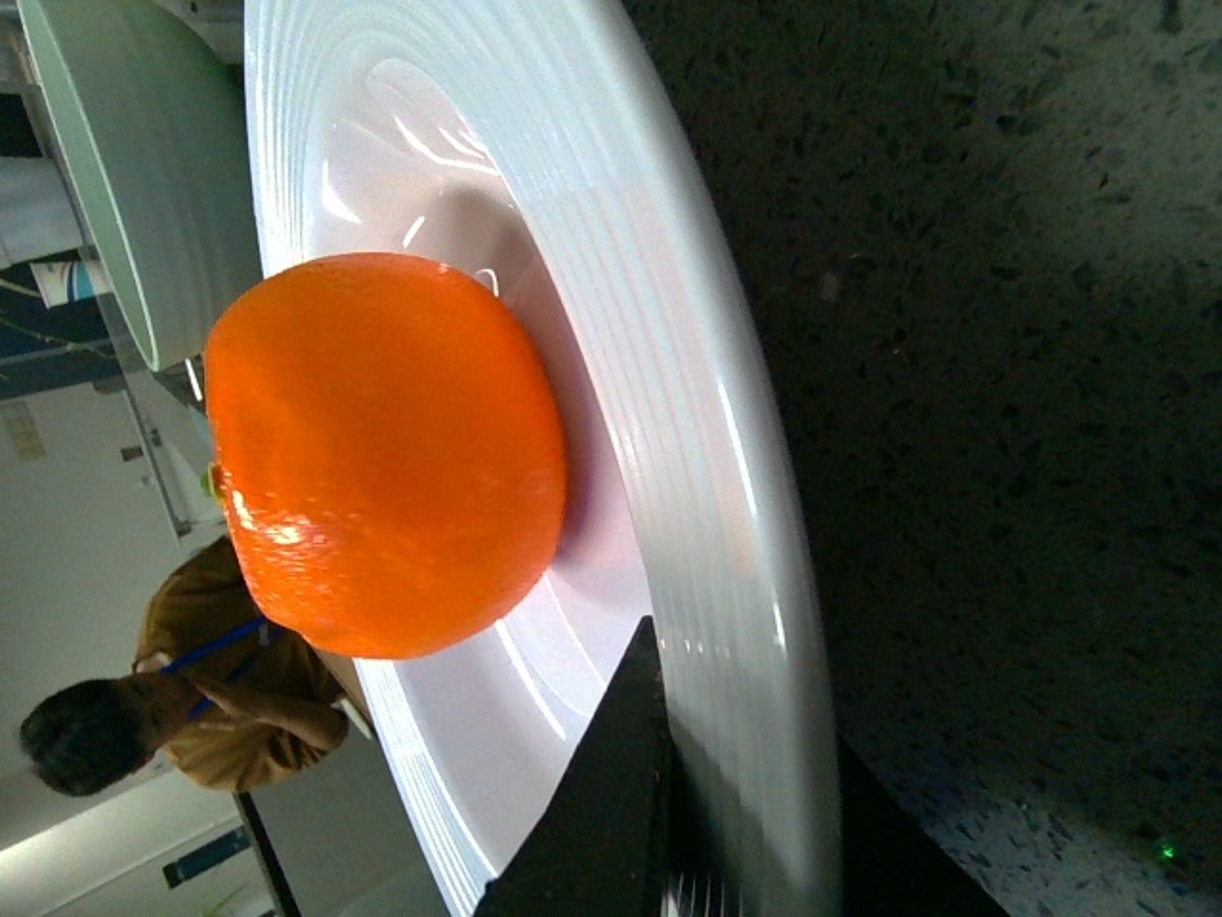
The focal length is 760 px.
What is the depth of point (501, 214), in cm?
13.6
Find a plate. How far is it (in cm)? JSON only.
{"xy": [499, 142], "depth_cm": 7.5}
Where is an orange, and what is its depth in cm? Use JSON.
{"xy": [384, 415], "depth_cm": 11.3}
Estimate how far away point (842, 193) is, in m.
0.087
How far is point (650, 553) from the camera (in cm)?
7.4
